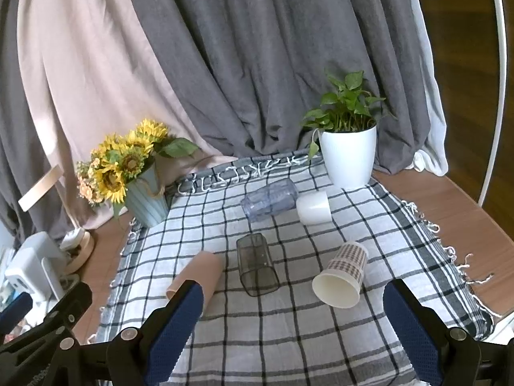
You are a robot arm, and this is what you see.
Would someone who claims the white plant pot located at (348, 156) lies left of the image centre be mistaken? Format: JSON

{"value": "yes"}

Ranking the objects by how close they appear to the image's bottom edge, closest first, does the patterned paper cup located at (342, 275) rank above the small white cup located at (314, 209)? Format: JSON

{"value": "yes"}

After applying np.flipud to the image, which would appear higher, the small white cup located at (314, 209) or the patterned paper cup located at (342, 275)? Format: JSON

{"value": "the patterned paper cup"}

